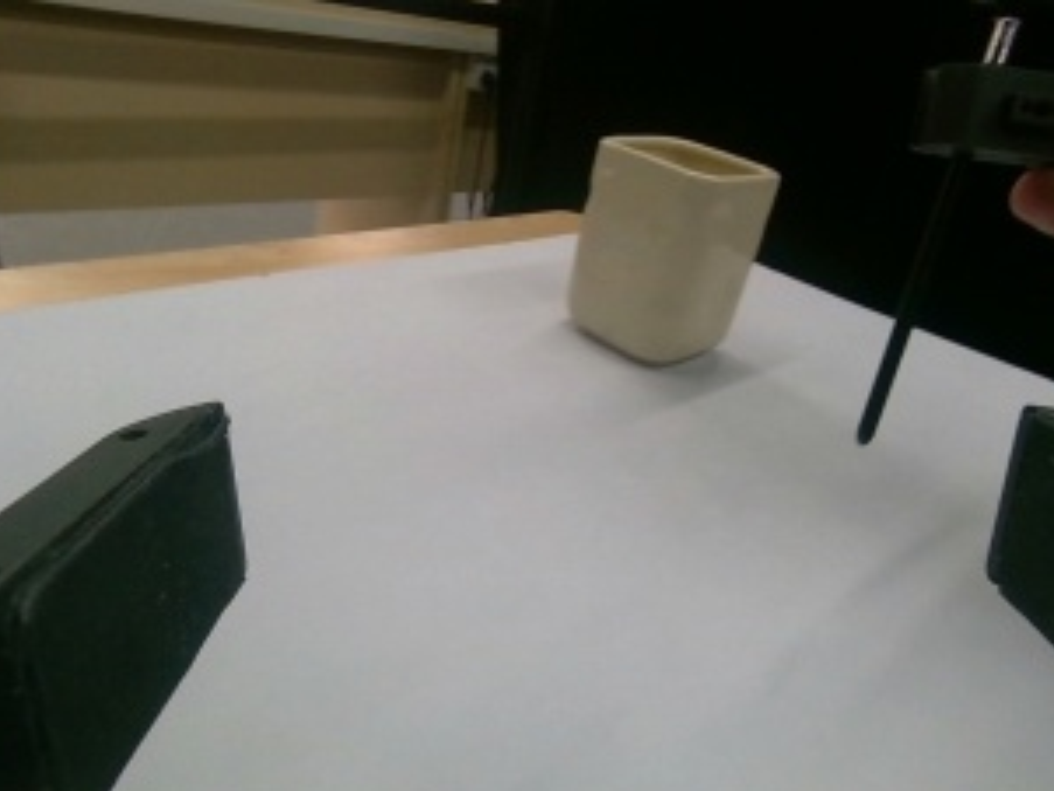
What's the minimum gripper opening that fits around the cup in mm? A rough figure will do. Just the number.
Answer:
96
